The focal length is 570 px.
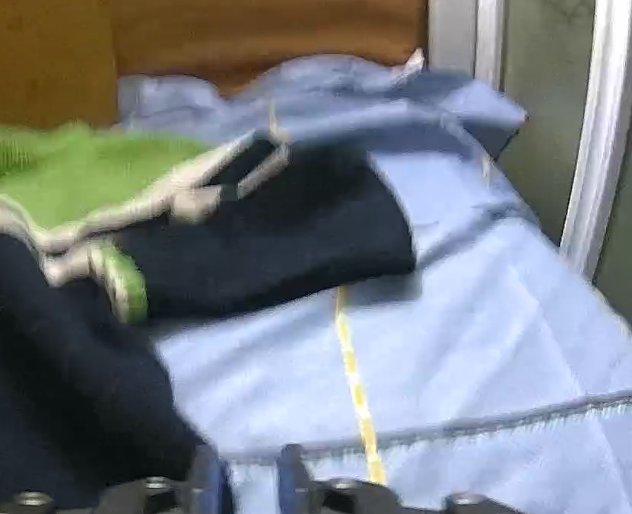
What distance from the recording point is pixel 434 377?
21.0 cm

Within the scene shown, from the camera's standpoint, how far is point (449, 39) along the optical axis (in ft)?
1.896

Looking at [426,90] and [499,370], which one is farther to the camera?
[426,90]

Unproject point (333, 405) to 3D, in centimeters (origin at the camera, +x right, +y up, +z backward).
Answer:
(0.7, -5.3, -19.8)

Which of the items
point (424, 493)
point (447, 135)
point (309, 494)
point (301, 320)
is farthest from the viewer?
point (447, 135)

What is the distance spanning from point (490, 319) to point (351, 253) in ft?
0.225

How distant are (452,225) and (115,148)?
21.3 cm

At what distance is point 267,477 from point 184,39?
0.446 meters

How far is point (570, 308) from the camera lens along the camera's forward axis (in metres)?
0.244

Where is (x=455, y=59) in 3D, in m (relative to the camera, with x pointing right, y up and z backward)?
(0.153, 0.218, -0.585)

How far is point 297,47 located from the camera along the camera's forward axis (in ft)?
1.716

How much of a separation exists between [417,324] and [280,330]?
0.191ft

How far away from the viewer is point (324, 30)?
1.730 ft

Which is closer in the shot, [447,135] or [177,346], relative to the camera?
[177,346]

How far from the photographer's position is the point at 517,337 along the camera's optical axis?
229 mm

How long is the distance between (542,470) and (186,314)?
0.155 metres

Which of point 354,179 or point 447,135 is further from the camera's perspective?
point 447,135

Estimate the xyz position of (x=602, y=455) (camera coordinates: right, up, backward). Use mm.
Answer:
(104, -66, -175)

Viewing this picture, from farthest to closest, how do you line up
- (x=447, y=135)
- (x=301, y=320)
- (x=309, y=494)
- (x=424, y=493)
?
1. (x=447, y=135)
2. (x=301, y=320)
3. (x=424, y=493)
4. (x=309, y=494)

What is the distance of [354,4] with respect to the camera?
527 mm

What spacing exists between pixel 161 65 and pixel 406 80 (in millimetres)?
225

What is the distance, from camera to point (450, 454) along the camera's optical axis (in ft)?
0.587

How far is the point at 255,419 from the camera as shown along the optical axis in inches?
7.52
